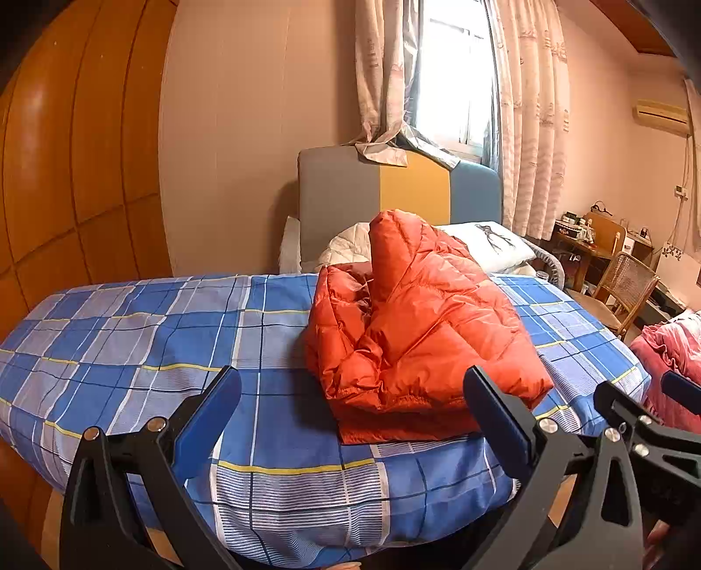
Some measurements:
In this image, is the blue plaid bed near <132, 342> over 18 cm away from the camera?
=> Yes.
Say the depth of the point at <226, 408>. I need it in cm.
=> About 9.3 cm.
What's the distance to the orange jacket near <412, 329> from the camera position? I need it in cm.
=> Estimated at 26.9 cm.
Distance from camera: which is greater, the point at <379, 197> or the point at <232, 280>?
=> the point at <379, 197>
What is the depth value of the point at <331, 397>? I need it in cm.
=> The camera is 24.2 cm from the point at <331, 397>.
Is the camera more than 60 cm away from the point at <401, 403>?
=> No.
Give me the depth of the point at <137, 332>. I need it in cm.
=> Approximately 39.2 cm.
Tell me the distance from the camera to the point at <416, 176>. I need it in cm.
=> Its depth is about 119.8 cm.
